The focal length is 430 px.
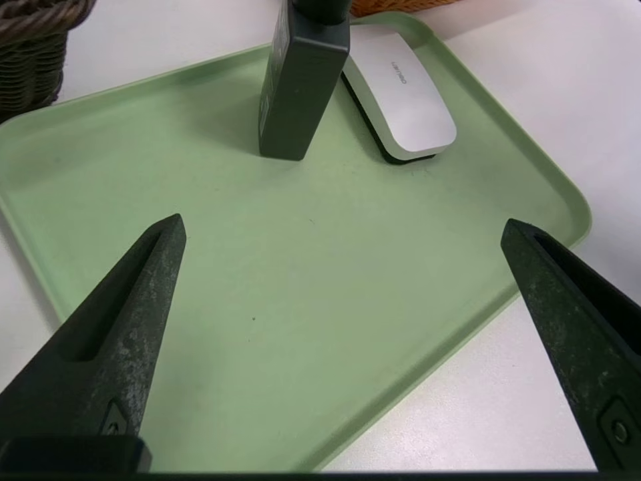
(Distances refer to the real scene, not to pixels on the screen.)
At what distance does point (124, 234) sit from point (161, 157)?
0.200 feet

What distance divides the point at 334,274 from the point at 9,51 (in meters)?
0.210

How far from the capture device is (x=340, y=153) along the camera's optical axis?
32.7 cm

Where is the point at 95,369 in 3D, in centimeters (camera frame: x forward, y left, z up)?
(7.1, 3.8, -2.2)

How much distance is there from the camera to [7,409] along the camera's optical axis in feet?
0.208

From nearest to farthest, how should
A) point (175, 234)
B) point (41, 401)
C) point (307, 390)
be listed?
point (41, 401) < point (175, 234) < point (307, 390)

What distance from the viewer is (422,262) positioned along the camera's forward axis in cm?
30.4

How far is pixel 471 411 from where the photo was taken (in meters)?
0.267

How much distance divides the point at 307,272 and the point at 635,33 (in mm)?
565

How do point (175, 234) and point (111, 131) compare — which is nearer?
point (175, 234)

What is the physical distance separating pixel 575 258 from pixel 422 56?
357mm

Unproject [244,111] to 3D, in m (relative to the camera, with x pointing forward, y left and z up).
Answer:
(0.321, 0.057, 0.096)

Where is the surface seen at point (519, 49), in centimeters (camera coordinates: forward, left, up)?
(46.3, -21.2, 20.3)

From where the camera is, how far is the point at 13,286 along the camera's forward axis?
22.6cm

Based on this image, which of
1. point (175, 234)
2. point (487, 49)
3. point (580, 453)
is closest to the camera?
point (175, 234)

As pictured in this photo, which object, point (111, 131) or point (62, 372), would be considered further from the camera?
point (111, 131)

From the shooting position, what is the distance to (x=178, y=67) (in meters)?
0.325

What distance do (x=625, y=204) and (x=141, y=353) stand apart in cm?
44.2

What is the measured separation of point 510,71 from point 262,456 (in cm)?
42.3

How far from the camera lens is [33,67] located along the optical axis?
22.2 centimetres

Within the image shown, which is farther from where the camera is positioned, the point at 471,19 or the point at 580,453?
the point at 471,19

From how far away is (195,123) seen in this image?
0.304 meters

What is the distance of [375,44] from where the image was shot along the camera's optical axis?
35.0cm
